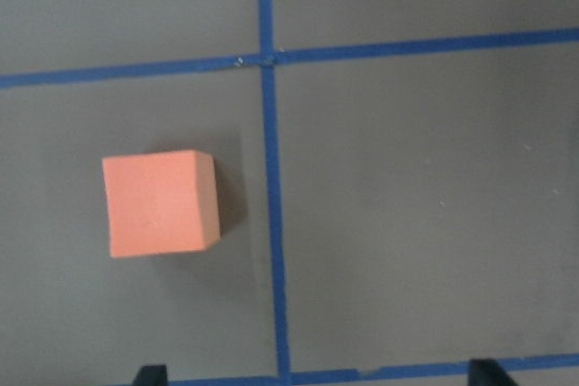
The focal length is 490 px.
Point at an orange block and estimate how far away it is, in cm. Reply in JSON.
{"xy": [161, 194], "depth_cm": 30.2}
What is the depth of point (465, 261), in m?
0.359
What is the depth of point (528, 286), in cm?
35.9
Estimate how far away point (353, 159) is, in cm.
35.8
